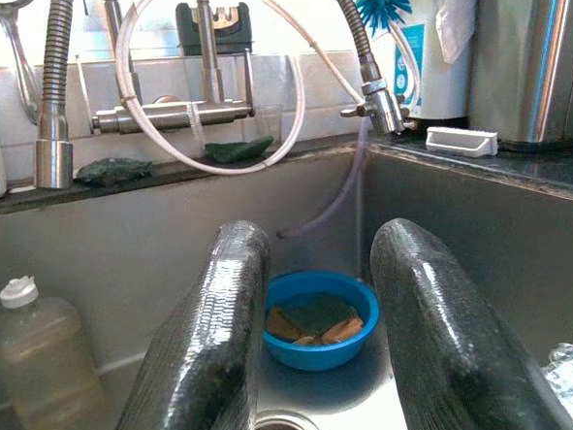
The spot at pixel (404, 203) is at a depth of 49 cm.
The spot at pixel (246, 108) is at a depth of 49 cm.
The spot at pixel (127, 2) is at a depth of 41 cm.
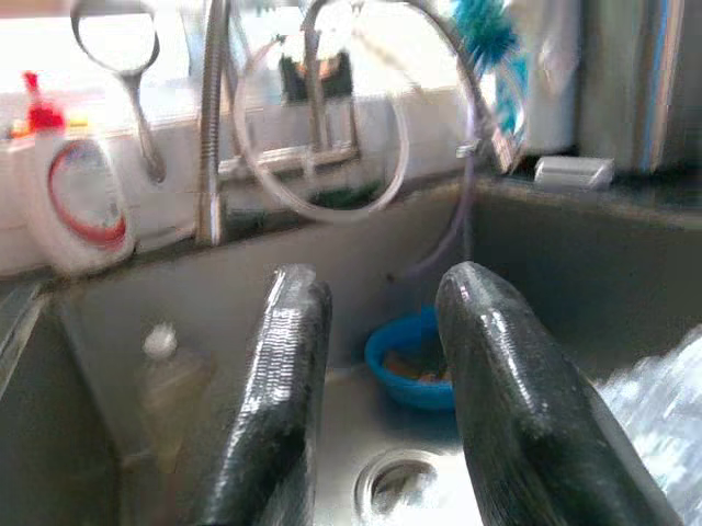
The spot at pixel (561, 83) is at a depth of 53 cm.
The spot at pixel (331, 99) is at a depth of 56 cm.
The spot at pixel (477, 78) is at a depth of 43 cm.
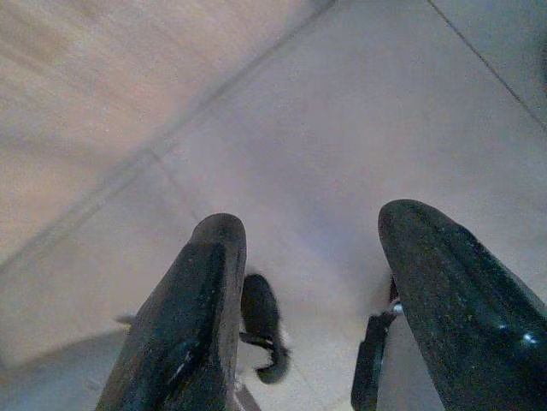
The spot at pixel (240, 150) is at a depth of 66 cm.
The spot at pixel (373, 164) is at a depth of 61 cm.
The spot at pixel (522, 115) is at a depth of 58 cm.
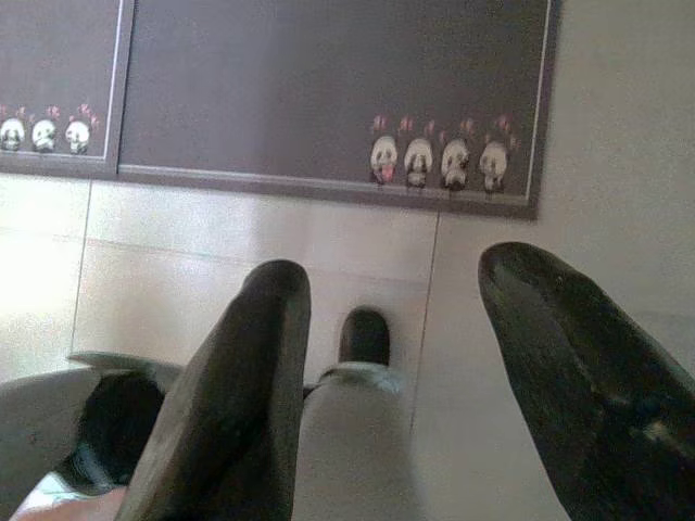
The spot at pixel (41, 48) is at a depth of 71 cm.
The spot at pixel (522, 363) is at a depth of 8 cm.
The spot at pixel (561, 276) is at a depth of 8 cm.
